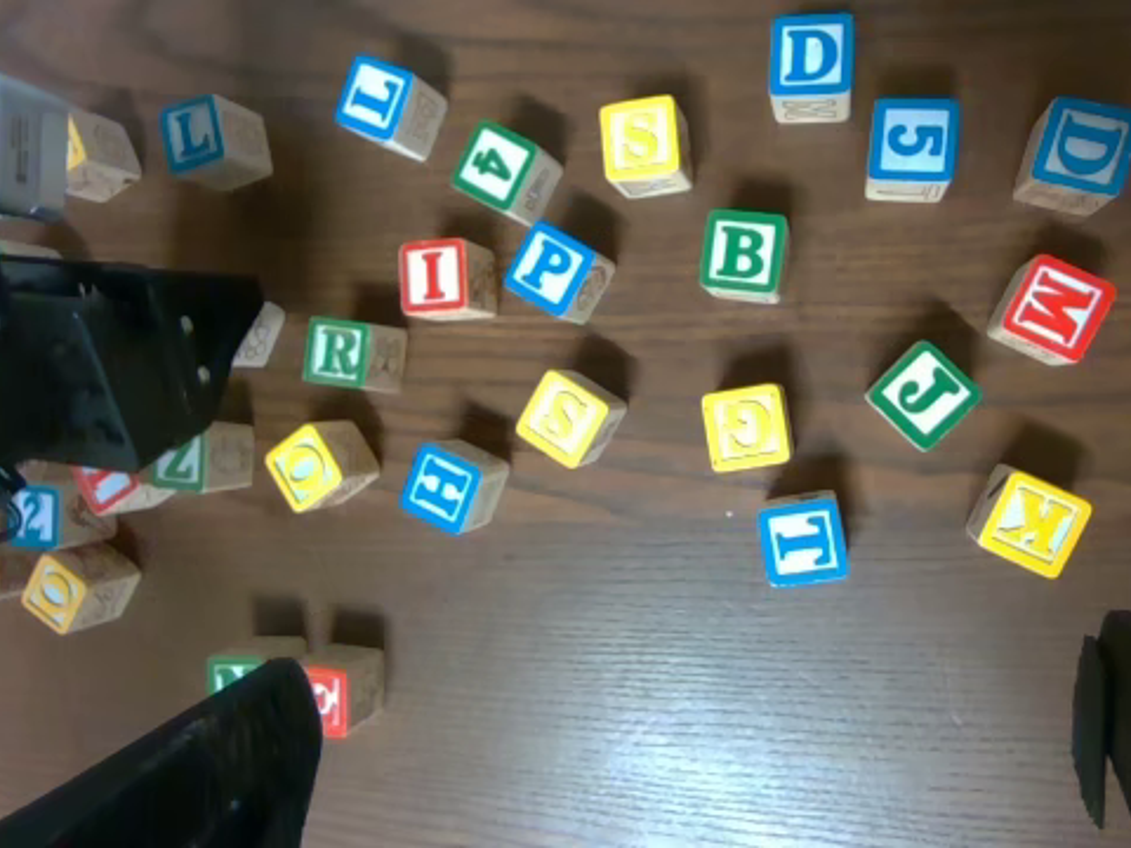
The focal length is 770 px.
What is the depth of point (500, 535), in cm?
34.5
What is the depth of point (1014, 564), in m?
0.301
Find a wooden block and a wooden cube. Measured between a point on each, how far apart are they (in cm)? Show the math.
Wooden block: at (210, 128), depth ≈ 33.7 cm
Wooden cube: at (86, 578), depth ≈ 36.1 cm
Offset in the image plane ≈ 21.9 cm
Depth offset = 36.1 − 33.7 = 2.4 cm
Straight-line distance = √(offset in the image plane² + depth offset²) = √(21.9² + 2.4²) = 22.0 cm
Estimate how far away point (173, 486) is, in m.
0.346
